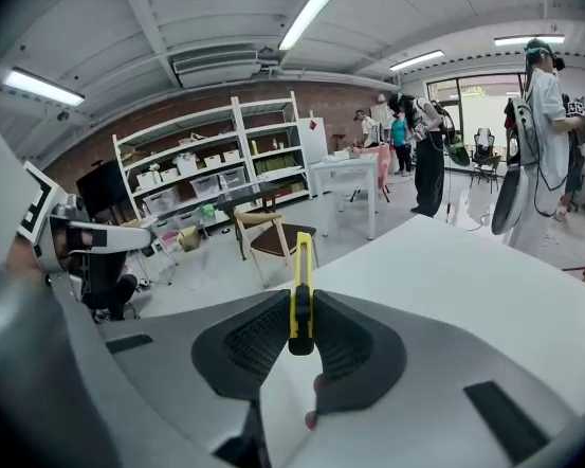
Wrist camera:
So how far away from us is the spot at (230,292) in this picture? 1.293 m.
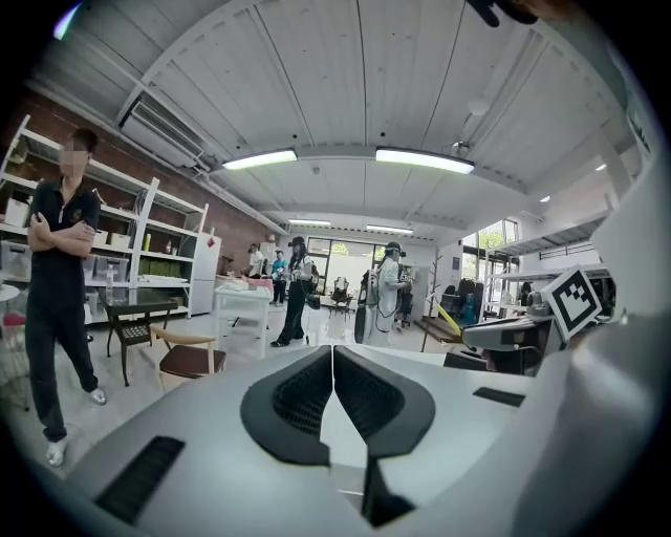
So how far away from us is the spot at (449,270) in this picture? 4.538 m.
